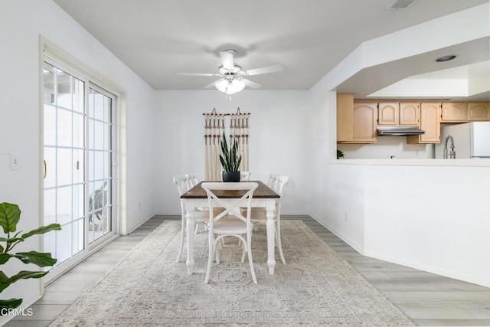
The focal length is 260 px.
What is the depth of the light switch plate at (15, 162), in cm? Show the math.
Edges: (14, 153), (14, 170)
True size ~ 12.0 cm
Apparent size = 170 - 153 = 17 px
Distance = focal length * true size / apparent size = 260 * 12.0 / 17 = 183.5 cm
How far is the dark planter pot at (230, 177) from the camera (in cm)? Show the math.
Edges: (222, 176), (240, 176)
True size ~ 22.9 cm
Apparent size = 240 - 222 = 18 px
Distance = focal length * true size / apparent size = 260 * 22.9 / 18 = 330.8 cm
